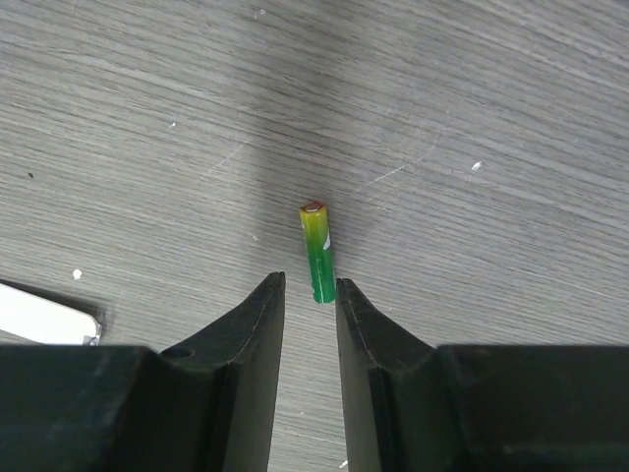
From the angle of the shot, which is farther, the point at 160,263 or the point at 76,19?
the point at 160,263

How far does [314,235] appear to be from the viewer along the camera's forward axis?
0.148 meters

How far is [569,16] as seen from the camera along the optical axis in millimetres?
121

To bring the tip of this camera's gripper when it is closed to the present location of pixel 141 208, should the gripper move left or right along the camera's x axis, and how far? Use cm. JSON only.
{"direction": "left", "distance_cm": 6.7}

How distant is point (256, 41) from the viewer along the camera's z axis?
0.408 ft

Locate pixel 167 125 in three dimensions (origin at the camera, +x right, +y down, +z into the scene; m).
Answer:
(-0.053, -0.039, 0.137)

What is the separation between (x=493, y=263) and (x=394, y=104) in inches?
3.22

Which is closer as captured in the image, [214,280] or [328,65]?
[328,65]

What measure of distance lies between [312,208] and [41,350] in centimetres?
11.6

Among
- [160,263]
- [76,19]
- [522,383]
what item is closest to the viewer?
[522,383]

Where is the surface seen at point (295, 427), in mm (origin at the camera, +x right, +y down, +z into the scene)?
(-12, 108, 216)

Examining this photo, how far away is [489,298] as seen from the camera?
17.4 cm

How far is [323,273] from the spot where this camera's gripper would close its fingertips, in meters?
0.011

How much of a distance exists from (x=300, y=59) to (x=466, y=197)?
81mm

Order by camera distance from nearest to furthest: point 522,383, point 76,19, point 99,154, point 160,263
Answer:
point 522,383 → point 76,19 → point 99,154 → point 160,263

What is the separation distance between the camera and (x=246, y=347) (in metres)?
0.077

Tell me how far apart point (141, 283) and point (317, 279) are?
79 millimetres

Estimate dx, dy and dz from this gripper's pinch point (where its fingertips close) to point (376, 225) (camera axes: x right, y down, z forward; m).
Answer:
(0.027, -0.022, 0.007)

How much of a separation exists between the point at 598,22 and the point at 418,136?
0.211ft

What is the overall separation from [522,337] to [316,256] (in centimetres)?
11.3

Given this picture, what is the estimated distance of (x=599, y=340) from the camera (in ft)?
0.613

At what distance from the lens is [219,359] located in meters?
0.068

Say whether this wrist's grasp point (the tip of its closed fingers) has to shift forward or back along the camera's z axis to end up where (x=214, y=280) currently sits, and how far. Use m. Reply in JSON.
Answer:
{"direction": "forward", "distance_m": 0.019}

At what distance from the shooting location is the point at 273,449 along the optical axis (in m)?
0.226

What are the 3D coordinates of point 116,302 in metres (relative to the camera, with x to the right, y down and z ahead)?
(-0.091, 0.030, 0.174)

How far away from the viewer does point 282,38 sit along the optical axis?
0.407 ft

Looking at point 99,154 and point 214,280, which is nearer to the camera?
point 99,154
